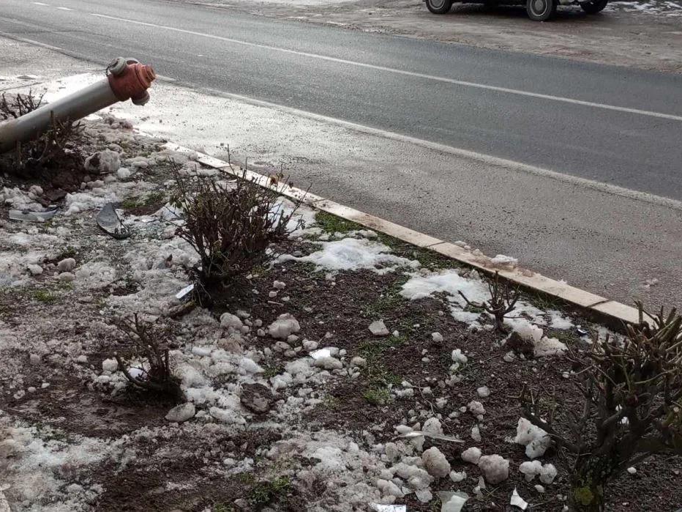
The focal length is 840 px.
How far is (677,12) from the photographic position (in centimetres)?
1832

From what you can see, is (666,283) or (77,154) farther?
(77,154)

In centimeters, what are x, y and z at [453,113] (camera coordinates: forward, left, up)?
(915, -122, 154)

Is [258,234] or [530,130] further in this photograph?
[530,130]

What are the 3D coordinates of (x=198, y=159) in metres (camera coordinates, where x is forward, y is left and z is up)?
(6.64, 1.13, 0.77)

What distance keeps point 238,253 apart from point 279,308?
351mm

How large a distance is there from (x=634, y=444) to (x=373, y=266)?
225 cm

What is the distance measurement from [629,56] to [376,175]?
310 inches

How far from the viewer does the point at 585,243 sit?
5533mm

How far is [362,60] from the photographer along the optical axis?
496 inches

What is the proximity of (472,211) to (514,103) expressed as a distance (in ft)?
12.9

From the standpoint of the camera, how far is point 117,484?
293cm

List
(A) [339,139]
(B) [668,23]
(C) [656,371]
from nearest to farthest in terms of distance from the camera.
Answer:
(C) [656,371] < (A) [339,139] < (B) [668,23]

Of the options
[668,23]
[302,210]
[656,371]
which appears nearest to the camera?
[656,371]

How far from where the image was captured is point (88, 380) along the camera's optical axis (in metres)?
3.57

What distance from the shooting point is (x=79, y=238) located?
509 centimetres

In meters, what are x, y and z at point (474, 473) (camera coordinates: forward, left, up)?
(3.07, -0.49, -0.79)

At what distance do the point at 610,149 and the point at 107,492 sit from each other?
20.1ft

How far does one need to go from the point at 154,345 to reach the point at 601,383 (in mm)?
1687

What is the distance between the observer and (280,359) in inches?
151

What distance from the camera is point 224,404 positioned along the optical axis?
11.2ft

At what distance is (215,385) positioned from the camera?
357cm

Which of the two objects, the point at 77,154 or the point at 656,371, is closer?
the point at 656,371
